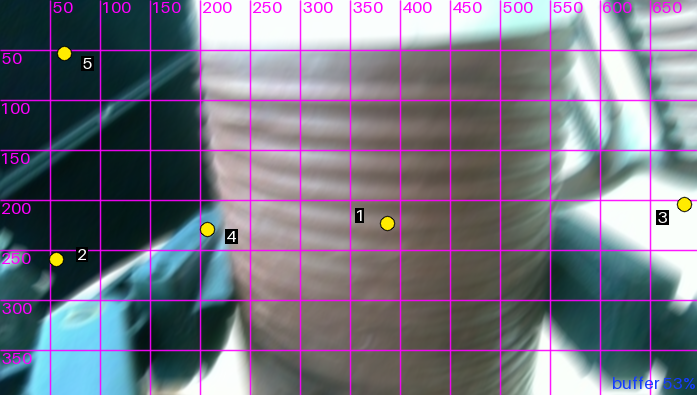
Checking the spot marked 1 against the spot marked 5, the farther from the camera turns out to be the spot marked 5.
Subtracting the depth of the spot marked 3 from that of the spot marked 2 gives 1042 millimeters.
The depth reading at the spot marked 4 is 83 millimeters.
